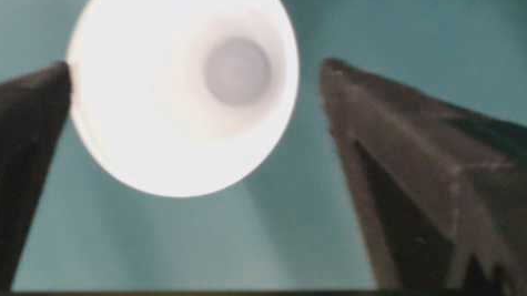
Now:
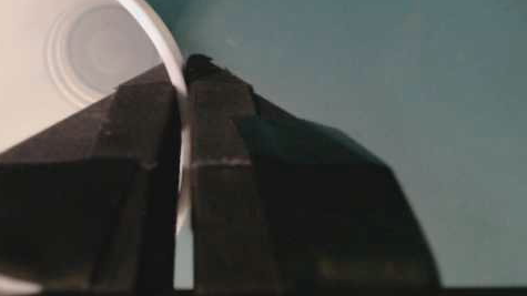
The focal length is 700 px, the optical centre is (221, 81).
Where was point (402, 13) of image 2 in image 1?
[425, 35]
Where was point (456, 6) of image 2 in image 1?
[466, 30]
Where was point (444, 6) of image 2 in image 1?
[457, 30]
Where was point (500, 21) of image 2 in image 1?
[502, 42]
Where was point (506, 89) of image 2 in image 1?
[511, 97]
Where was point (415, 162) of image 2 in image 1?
hidden
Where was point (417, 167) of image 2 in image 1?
hidden
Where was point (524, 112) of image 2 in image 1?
out of view
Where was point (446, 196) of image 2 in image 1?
hidden
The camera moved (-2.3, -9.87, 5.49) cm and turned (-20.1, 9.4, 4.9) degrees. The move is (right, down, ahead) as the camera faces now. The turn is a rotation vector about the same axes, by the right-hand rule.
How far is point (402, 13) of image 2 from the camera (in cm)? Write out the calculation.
In image 1: (425, 35)
Lens distortion: small
With the camera's turn undone = (425, 35) rotated by (20.1, -9.4, -4.9) degrees = (301, -237)
Disparity in y = -237 - 13 = -250 px
Pixels from centre = -237 - 81 = -318 px
Depth = (focal length × move down - pixels from centre × move ahead) / disparity = (700 × (-9.87) - (-318) × 5.49) / (-250) = (-6909 - (-1745.82)) / (-250) = -5163.18 / (-250) = 20.7 cm
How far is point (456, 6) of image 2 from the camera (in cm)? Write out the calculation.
In image 1: (466, 30)
Lens distortion: small
With the camera's turn undone = (466, 30) rotated by (20.1, -9.4, -4.9) degrees = (343, -244)
Disparity in y = -244 - 6 = -250 px
Pixels from centre = -244 - 81 = -325 px
Depth = (focal length × move down - pixels from centre × move ahead) / disparity = (700 × (-9.87) - (-325) × 5.49) / (-250) = (-6909 - (-1784.25)) / (-250) = -5124.75 / (-250) = 20.5 cm
